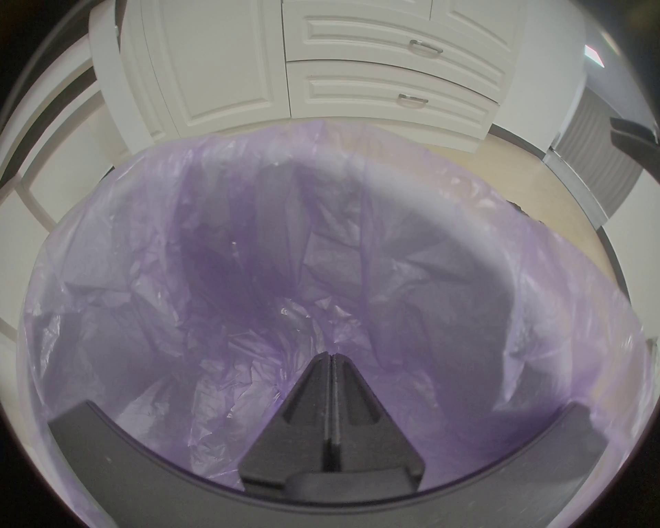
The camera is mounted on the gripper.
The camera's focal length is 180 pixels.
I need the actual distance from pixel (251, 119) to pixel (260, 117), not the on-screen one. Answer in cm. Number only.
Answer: 2.9
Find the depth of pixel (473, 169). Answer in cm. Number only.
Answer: 51.3
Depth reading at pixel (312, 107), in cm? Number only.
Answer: 44.7
